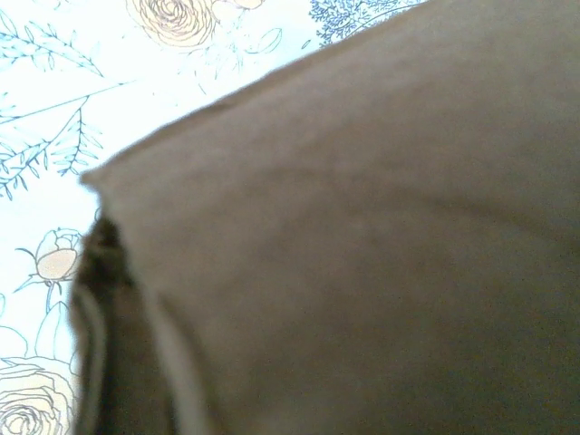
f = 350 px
Say how much deeper the spot at pixel (163,48) sits than the spot at pixel (27,293). I need it in cm. No need to be exact. 3 cm.
Say how much deeper the spot at pixel (265,15) sits than the spot at pixel (25,191). I need it in cm. No need to be exact. 6 cm.
Say how much deeper the spot at pixel (159,77) sits than the spot at pixel (0,304). I need it in cm. No need to be exact. 3 cm.
depth of the spot at pixel (151,35)
I need it in cm. No need to be exact. 15 cm.
